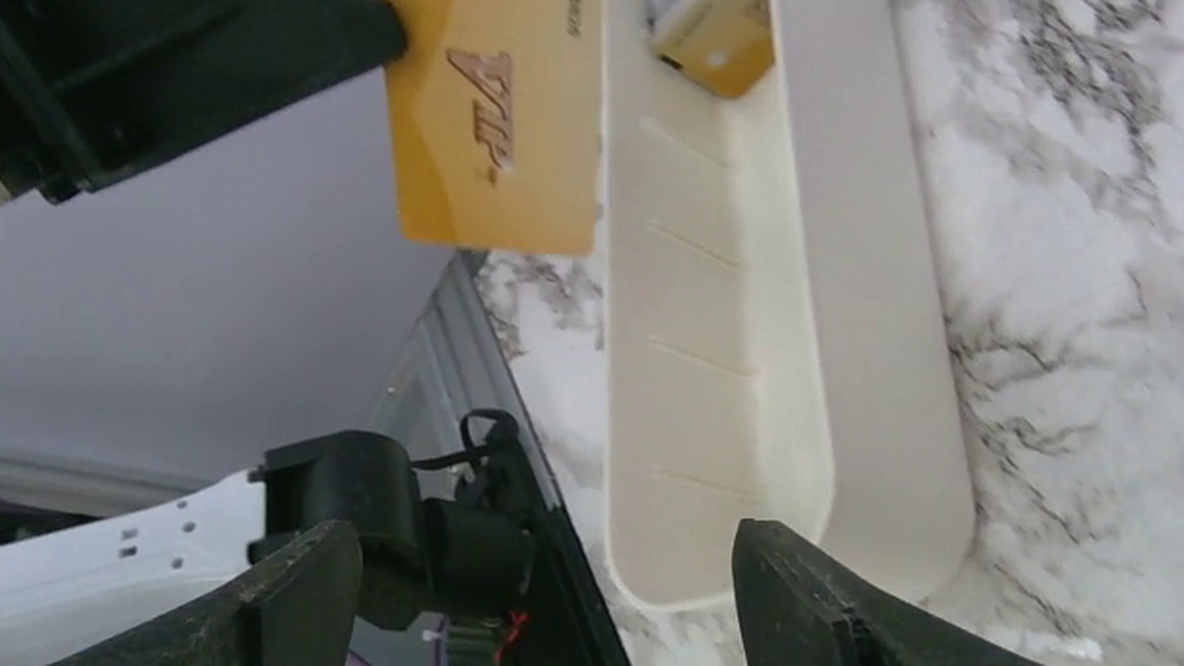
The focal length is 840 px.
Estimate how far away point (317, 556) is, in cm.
12.2
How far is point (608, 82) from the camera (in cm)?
37.7
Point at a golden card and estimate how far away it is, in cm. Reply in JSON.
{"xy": [497, 74], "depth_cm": 20.3}
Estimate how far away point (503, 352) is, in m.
0.579
